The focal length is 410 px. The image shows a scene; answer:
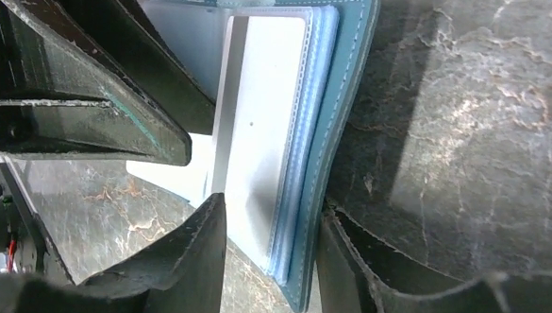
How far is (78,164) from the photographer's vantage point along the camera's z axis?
33.8 cm

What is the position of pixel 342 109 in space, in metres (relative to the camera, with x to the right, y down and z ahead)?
(0.020, -0.015, 0.126)

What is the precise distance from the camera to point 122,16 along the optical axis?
0.575 ft

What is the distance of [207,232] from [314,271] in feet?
0.218

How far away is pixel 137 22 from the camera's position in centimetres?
17.6

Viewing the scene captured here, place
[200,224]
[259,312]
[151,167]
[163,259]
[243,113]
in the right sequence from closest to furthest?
[163,259], [200,224], [243,113], [259,312], [151,167]

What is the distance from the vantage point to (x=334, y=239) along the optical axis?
0.100 meters

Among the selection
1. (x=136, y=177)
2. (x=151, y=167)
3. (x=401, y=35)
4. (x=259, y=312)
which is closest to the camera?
(x=401, y=35)

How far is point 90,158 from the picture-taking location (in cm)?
16.1

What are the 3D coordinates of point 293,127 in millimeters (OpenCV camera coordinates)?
(6, -10, 136)

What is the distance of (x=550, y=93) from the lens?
101 mm

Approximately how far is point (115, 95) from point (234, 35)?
5.2 cm

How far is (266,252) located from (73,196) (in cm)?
26.5

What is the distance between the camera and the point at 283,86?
0.459ft

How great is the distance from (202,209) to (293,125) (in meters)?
0.040

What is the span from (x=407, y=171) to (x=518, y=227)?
1.35 inches

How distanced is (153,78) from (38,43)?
0.047m

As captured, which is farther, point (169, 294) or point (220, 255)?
point (220, 255)

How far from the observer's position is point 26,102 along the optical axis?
15.4cm

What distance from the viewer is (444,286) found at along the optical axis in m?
0.070

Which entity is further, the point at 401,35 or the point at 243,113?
the point at 243,113

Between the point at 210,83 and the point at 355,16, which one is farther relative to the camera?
the point at 210,83

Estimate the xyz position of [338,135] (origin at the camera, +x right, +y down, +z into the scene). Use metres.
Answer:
(0.020, -0.007, 0.129)
